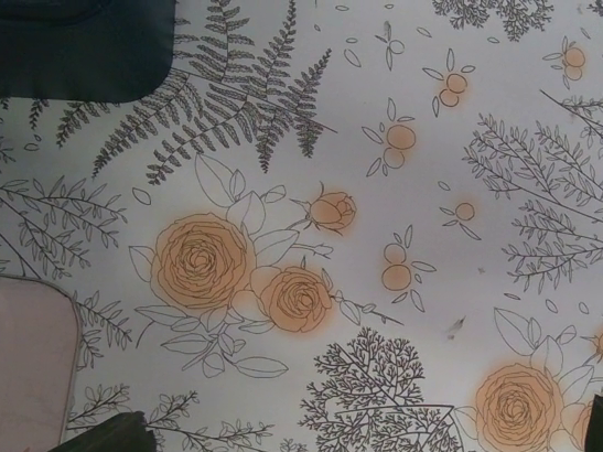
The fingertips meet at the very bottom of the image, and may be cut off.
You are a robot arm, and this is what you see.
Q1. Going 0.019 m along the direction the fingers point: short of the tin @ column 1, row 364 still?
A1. Yes.

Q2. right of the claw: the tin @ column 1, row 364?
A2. No.

